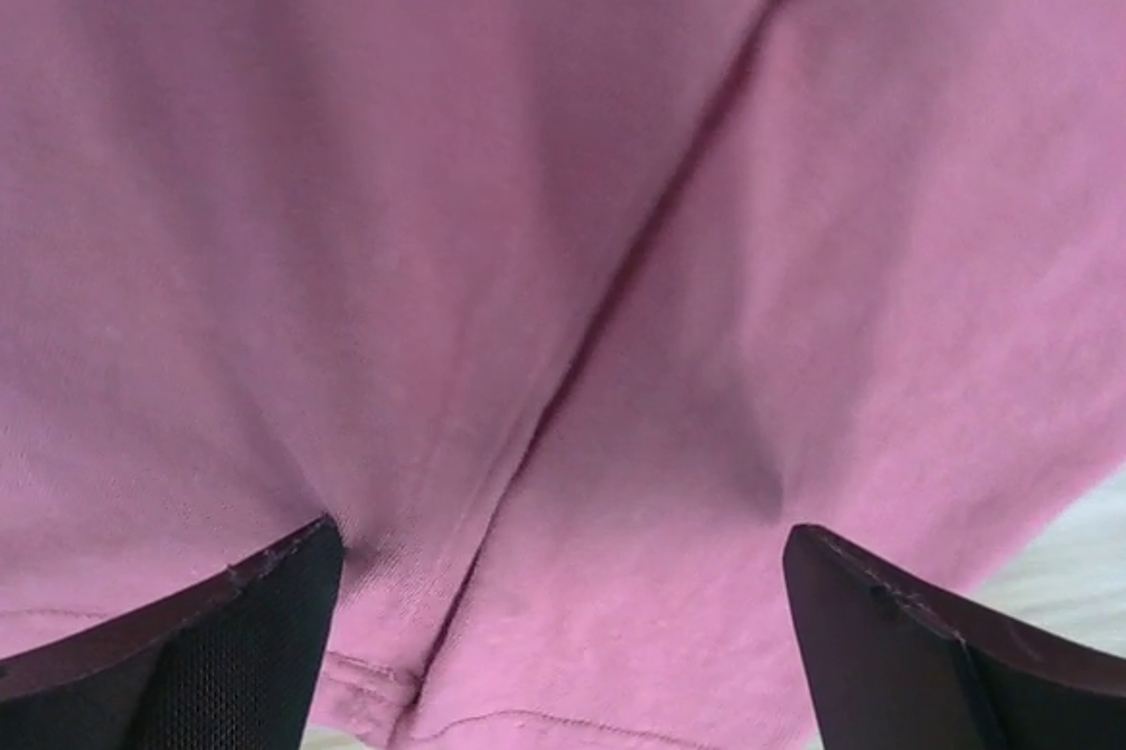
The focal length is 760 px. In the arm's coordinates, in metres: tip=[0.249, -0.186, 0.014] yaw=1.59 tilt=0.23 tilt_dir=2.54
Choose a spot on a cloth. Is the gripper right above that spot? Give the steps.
Cloth: pixel (577, 286)
Where the gripper would land: (565, 519)
Offset right in the image ≈ 0.002 m
Offset up in the image ≈ 0.052 m
Image right, in the arm's axes = (cos(yaw), sin(yaw)) = (cos(1.59), sin(1.59)) = (-0.019, 1.000)
Image up, in the arm's axes = (-sin(yaw), cos(yaw)) = (-1.000, -0.019)
Move = offset right × image right + offset up × image up = 0.002 × (-0.019, 1.000) + 0.052 × (-1.000, -0.019) = (-0.052, 0.001) m
New position = tip + move = (0.249, -0.186) + (-0.052, 0.001) = (0.197, -0.185) m
Distance to move = √((-0.052)² + 0.001²) = 0.052 m
Lined up (within 0.02 m)? 0.052 ≥ 0.02, so no
